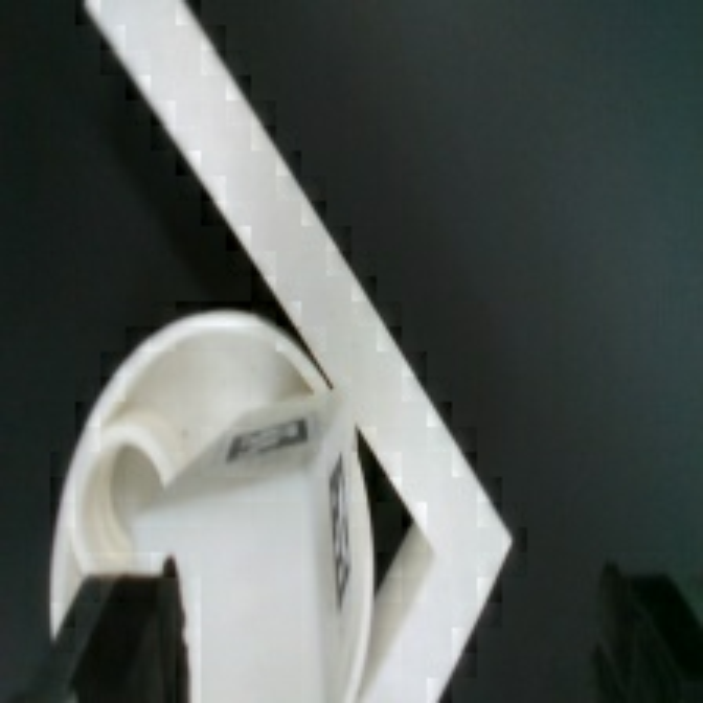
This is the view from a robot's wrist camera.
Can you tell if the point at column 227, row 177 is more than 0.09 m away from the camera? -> yes
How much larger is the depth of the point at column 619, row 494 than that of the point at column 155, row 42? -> 0.057 m
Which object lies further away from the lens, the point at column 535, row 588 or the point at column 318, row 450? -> the point at column 535, row 588
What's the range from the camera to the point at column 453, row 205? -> 0.198 m
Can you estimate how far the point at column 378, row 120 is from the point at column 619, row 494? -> 0.134 m
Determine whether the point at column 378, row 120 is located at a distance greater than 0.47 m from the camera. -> no
